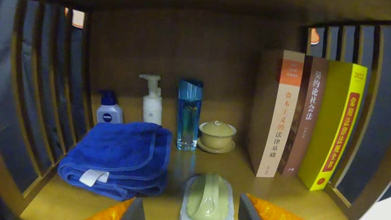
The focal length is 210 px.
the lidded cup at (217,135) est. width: 80 millimetres
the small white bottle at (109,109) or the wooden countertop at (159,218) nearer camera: the wooden countertop
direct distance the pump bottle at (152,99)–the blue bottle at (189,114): 91 millimetres
